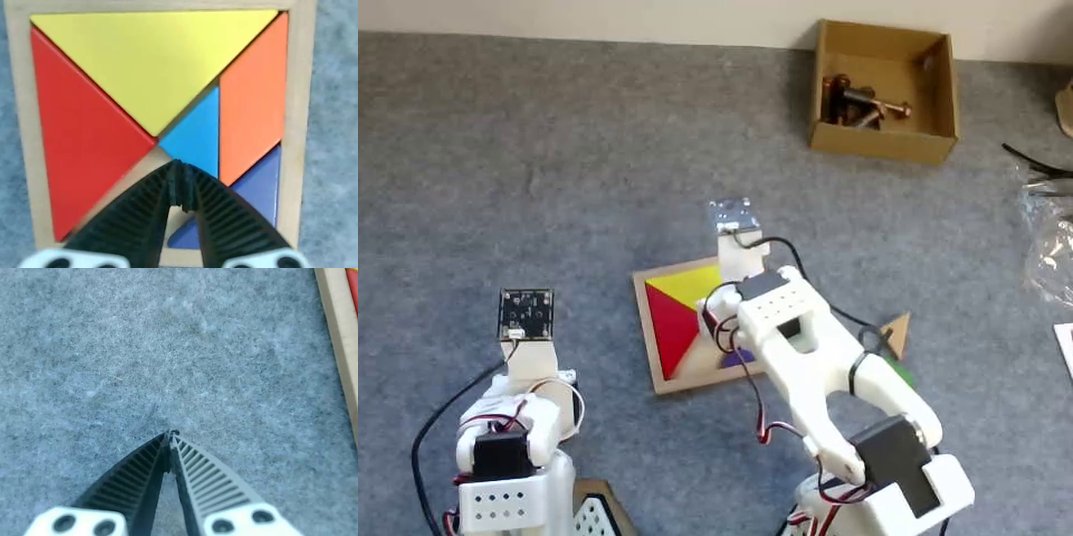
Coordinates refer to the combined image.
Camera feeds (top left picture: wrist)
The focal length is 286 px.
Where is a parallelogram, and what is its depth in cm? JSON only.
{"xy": [253, 96], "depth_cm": 11.5}
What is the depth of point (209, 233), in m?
0.086
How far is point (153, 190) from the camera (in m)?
0.103
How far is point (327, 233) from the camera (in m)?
0.130
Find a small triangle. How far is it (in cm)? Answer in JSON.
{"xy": [197, 135], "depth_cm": 11.8}
